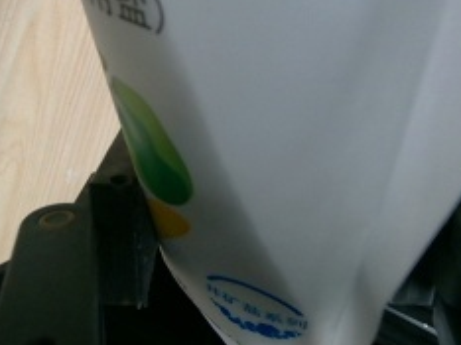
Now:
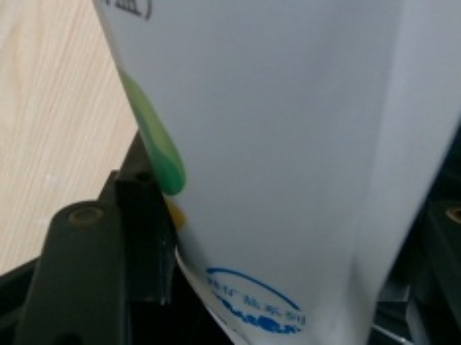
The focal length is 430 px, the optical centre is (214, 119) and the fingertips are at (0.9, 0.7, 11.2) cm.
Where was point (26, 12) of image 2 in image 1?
[43, 6]
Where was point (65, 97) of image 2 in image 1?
[84, 91]
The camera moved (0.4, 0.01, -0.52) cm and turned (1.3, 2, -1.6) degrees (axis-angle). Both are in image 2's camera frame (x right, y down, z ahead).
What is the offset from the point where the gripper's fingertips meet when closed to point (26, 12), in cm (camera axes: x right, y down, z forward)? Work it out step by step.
Match in image 1: (43, 6)
Lens distortion: small
With the camera's turn undone = (43, 6) rotated by (-1.3, -2, 1.6) degrees = (30, 10)
Shift in x = 30 - 26 = 4 px, too small to triangulate
Depth ~ 23.2 cm
Right of the camera = (x - centre x) * depth / focal length = (26 - 214) * 23.2 / 430 = -10.1 cm
Down from the camera = (y - centre y) * depth / focal length = (12 - 119) * 23.2 / 430 = -5.8 cm
From the fingertips = (right, down, depth) - fingertips = (-10.1, -5.8, 23.2) - (0.9, 0.7, 11.2) = (-11.0, -6.5, 12.0) cm
Between the fingers? no
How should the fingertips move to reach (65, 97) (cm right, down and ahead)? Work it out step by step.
Match in image 1: (84, 91)
Lens distortion: small
With the camera's turn undone = (84, 91) rotated by (-1.3, -2, 1.6) degrees = (68, 97)
Shift in x = 68 - 65 = 3 px, too small to triangulate
Depth ~ 30.4 cm
Right of the camera = (x - centre x) * depth / focal length = (65 - 214) * 30.4 / 430 = -10.5 cm
Down from the camera = (y - centre y) * depth / focal length = (97 - 119) * 30.4 / 430 = -1.6 cm
From the fingertips = (right, down, depth) - fingertips = (-10.5, -1.6, 30.4) - (0.9, 0.7, 11.2) = (-11.4, -2.3, 19.2) cm
Between the fingers? no
